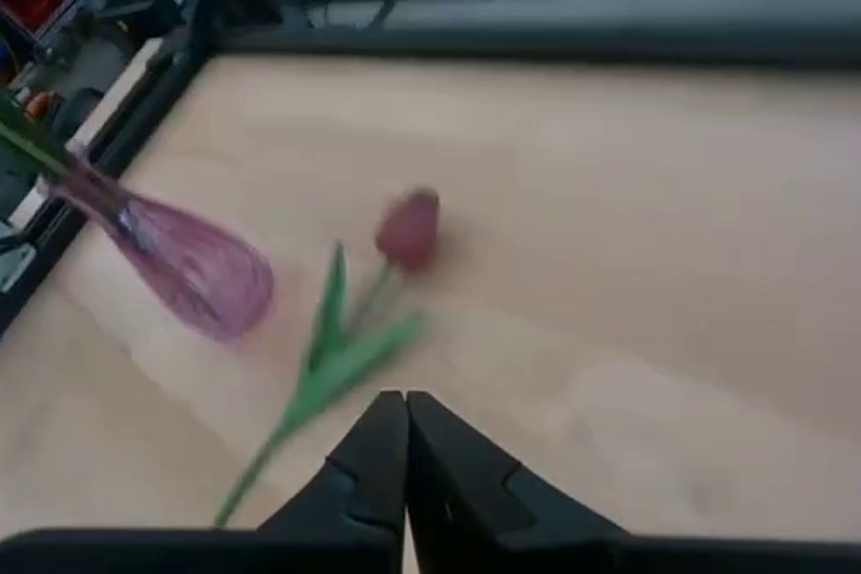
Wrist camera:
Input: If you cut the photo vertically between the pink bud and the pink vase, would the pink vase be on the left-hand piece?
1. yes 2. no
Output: 1. yes
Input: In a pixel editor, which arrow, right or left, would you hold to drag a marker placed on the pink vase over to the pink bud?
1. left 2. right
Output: 2. right
